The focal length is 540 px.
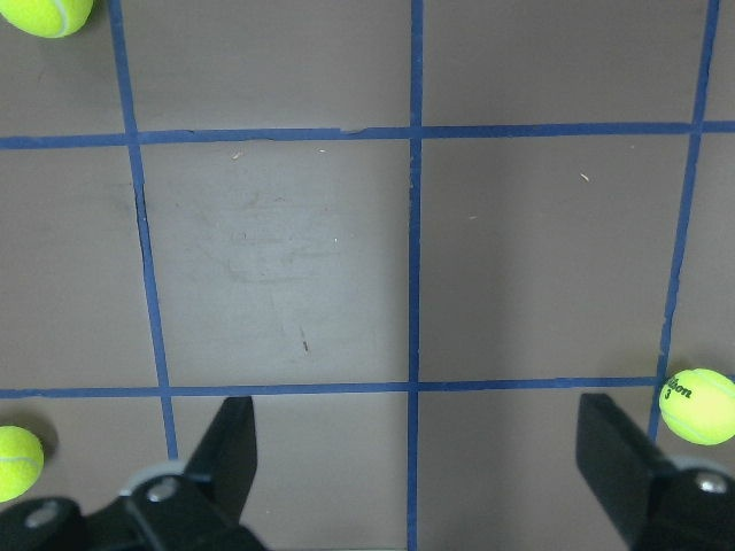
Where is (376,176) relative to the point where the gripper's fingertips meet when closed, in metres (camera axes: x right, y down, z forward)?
(-0.012, -0.123, 0.304)

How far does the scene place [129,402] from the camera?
51.9 centimetres

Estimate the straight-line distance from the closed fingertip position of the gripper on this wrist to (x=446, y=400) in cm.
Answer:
37.9

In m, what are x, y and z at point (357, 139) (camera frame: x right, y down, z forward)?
(-0.016, -0.114, 0.455)

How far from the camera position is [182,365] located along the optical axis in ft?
1.67

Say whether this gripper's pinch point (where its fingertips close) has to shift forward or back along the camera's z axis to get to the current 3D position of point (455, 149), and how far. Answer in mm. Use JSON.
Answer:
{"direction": "forward", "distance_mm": 299}

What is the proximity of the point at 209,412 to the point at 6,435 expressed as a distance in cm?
18.1

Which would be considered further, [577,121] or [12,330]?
[12,330]

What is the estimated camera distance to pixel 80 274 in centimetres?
48.3

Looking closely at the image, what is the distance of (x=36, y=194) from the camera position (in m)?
0.46

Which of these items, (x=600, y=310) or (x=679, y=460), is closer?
(x=600, y=310)

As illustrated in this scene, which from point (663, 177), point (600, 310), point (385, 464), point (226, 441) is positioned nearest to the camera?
point (226, 441)

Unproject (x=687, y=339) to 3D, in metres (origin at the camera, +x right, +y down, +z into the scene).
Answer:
(0.296, 0.062, 0.511)

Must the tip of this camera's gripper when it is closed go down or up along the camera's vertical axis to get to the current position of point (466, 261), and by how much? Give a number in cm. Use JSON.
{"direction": "up", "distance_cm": 5.0}

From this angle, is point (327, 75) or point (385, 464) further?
point (385, 464)

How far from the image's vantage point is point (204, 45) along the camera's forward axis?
43.3cm

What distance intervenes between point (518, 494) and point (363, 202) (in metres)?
0.34

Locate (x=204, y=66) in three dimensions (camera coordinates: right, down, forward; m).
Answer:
(-0.140, -0.170, 0.437)

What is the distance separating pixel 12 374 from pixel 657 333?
0.61 m

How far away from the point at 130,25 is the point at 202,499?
1.442ft

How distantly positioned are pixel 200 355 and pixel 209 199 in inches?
5.87

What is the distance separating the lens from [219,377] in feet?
1.68

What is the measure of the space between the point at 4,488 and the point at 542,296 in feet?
1.68

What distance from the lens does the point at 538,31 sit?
0.43 metres

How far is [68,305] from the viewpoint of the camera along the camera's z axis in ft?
1.61

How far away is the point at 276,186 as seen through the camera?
0.47 m

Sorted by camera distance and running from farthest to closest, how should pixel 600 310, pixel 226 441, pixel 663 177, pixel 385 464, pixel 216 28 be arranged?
pixel 385 464
pixel 600 310
pixel 663 177
pixel 216 28
pixel 226 441
